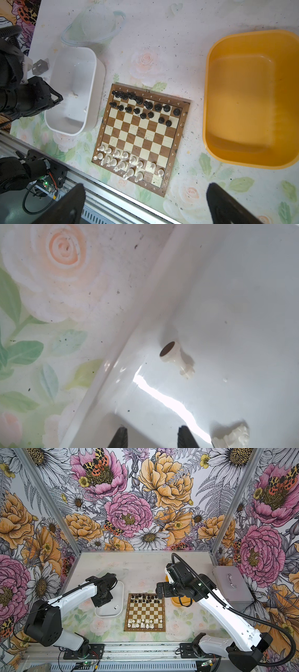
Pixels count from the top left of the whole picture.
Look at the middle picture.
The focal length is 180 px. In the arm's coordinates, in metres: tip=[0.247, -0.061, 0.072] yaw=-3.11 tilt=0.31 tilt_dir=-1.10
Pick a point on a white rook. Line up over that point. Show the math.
White rook: pixel (177, 359)
Going straight down, the gripper lands at: (161, 387)
Gap right in the picture ≈ 0.013 m
Gap up in the picture ≈ 0.025 m
Picture right, in the arm's axes = (cos(yaw), sin(yaw)) = (cos(-3.11), sin(-3.11)) = (-1.000, -0.032)
Picture up, in the arm's axes = (-sin(yaw), cos(yaw)) = (0.032, -1.000)
Move = gap right × picture right + gap up × picture up = 0.013 × (-1.000, -0.032) + 0.025 × (0.032, -1.000) = (-0.012, -0.025) m
New position = tip + move = (0.247, -0.061) + (-0.012, -0.025) = (0.235, -0.086) m
Length of the move = √((-0.012)² + (-0.025)²) = 0.028 m
Already lined up (within 0.02 m)? 0.028 ≥ 0.02, so no
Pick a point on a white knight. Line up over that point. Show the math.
White knight: pixel (232, 441)
Going straight down, the gripper lands at: (161, 387)
Gap right in the picture ≈ 0.062 m
Gap up in the picture ≈ -0.044 m
Picture right, in the arm's axes = (cos(yaw), sin(yaw)) = (cos(-3.11), sin(-3.11)) = (-1.000, -0.032)
Picture up, in the arm's axes = (-sin(yaw), cos(yaw)) = (0.032, -1.000)
Move = gap right × picture right + gap up × picture up = 0.062 × (-1.000, -0.032) + (-0.044) × (0.032, -1.000) = (-0.063, 0.042) m
New position = tip + move = (0.247, -0.061) + (-0.063, 0.042) = (0.184, -0.019) m
Length of the move = √((-0.063)² + 0.042²) = 0.076 m
Already lined up (within 0.02 m)? 0.076 ≥ 0.02, so no
